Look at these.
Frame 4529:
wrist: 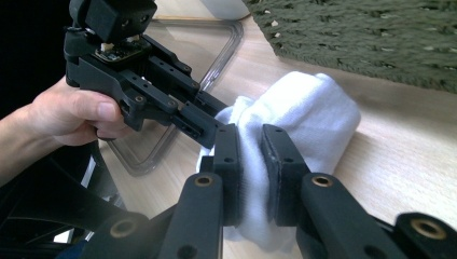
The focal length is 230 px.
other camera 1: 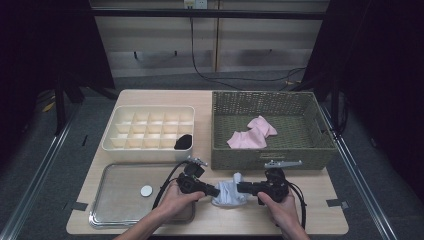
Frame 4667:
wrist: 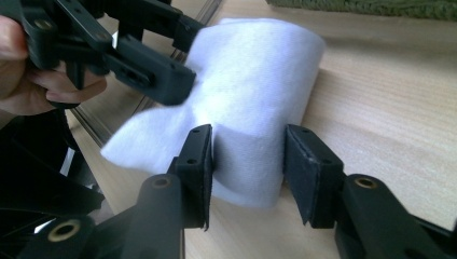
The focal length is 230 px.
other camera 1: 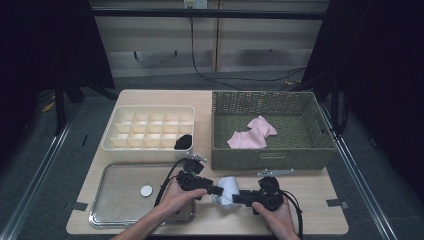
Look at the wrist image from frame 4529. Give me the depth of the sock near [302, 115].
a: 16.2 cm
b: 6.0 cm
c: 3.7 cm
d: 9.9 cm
d
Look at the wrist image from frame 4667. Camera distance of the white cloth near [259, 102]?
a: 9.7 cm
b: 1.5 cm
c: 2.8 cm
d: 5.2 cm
a
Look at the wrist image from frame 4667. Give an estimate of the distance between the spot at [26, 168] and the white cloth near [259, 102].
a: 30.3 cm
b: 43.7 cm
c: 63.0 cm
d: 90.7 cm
b
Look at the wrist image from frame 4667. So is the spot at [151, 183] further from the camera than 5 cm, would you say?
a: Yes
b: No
a
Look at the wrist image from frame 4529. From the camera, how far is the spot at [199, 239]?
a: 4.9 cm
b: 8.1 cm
a
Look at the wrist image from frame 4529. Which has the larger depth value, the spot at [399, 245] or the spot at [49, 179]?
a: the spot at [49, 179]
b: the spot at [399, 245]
a
